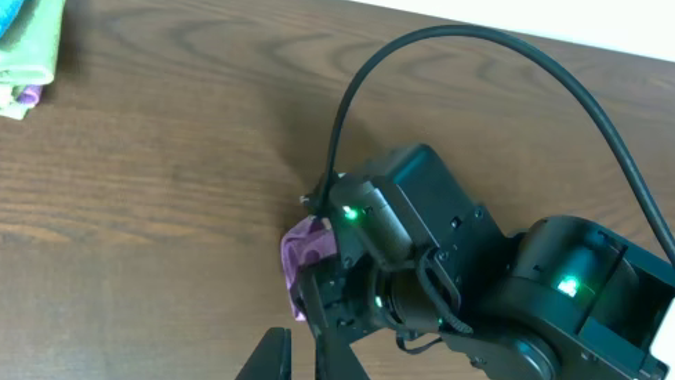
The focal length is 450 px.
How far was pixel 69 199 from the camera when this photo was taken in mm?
422

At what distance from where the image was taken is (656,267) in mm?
220

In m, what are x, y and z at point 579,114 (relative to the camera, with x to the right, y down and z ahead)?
(0.394, -0.125, 0.767)

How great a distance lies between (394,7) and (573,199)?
395mm

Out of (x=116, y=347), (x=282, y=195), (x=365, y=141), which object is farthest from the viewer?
(x=365, y=141)

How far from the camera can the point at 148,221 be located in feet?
1.46

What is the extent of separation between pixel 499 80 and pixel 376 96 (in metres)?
0.23

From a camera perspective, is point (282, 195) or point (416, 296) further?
point (282, 195)

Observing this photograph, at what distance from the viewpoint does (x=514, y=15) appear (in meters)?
0.75

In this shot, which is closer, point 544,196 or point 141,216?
point 141,216

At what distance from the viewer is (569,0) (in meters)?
0.73

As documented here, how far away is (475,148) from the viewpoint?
0.65 meters

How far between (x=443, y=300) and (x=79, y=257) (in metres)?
0.34

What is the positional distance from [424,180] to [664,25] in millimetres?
812

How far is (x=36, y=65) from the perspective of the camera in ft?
1.20

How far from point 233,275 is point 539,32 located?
67.0 centimetres

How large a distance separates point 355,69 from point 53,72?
370 mm

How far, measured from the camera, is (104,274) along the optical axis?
1.360ft

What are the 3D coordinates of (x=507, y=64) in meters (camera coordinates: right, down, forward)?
(0.270, -0.201, 0.740)

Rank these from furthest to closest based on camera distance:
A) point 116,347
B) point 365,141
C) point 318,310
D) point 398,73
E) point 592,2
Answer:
point 592,2
point 398,73
point 365,141
point 116,347
point 318,310

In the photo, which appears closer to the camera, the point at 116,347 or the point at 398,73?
the point at 116,347

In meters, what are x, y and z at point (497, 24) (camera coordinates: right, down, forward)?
(0.263, -0.275, 0.764)

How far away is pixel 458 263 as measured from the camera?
25.5 centimetres
